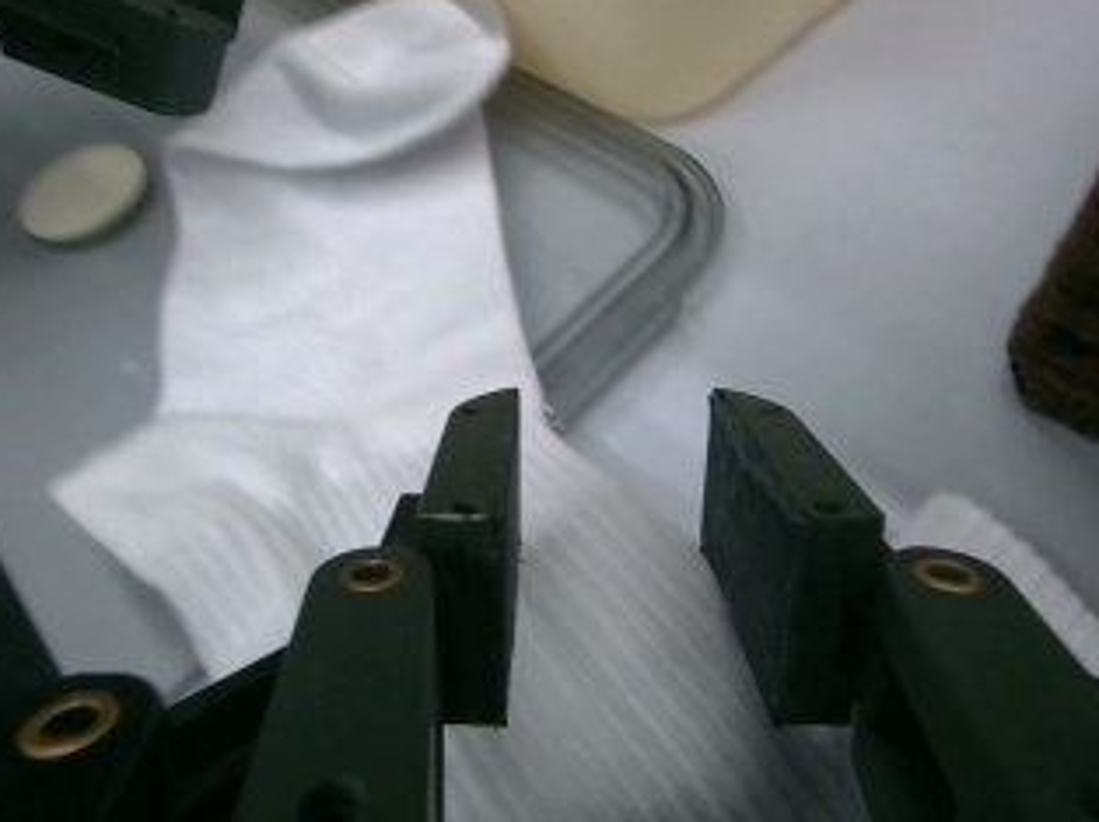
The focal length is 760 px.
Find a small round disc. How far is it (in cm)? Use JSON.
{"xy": [82, 194], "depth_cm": 20.5}
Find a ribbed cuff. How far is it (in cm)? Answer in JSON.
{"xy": [589, 610], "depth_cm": 11.0}
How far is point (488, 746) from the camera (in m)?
0.111
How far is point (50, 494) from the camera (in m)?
0.158
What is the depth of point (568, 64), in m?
0.193
